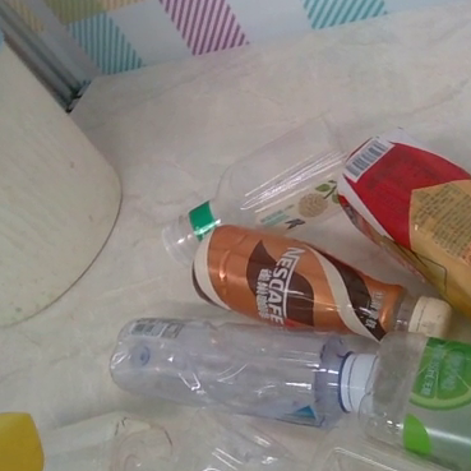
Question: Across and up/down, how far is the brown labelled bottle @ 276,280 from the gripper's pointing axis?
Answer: Go 0.5 cm left and 8.0 cm down.

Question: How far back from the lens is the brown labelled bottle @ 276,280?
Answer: Looks like 30.5 cm.

